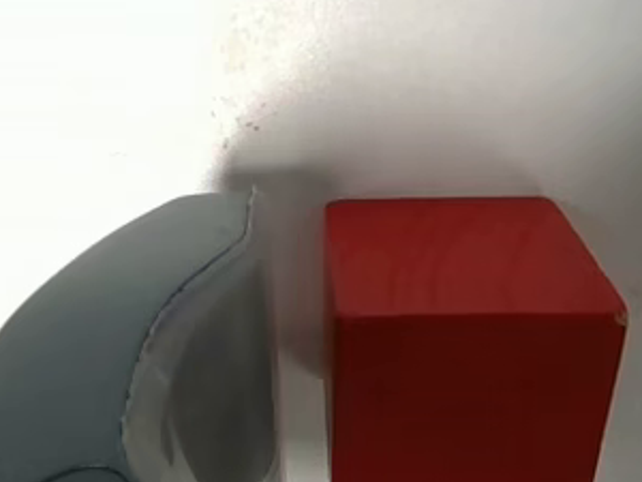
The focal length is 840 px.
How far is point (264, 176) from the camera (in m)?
0.147
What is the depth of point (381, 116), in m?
0.141
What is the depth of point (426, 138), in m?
0.143
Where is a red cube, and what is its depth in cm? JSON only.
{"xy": [469, 375], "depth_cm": 11.9}
